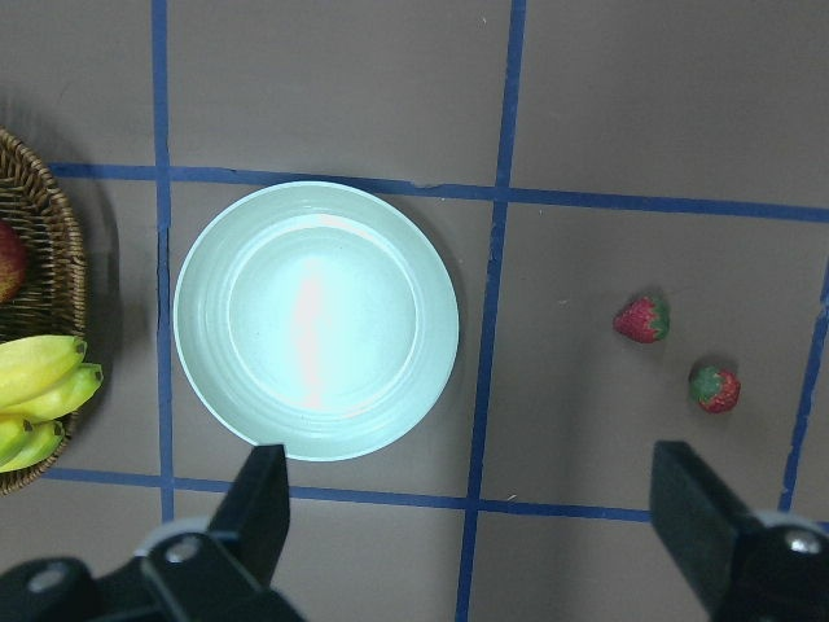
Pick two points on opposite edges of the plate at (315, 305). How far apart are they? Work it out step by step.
Actual size ≈ 19.8 cm
Edges: (180, 273), (450, 366)
Size in pixels = √((450 - 180)² + (366 - 273)²) = 286 px
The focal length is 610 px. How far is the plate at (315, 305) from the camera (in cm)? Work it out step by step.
Depth = focal length · actual size / size in pixels = 610 · 19.8 / 286 = 42.2 cm
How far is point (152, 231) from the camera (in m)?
0.44
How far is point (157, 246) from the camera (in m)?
0.44
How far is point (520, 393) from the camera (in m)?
0.45
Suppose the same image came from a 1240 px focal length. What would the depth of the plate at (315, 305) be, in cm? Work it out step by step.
Depth = focal length · actual size / size in pixels = 1240 · 19.8 / 286 = 85.8 cm
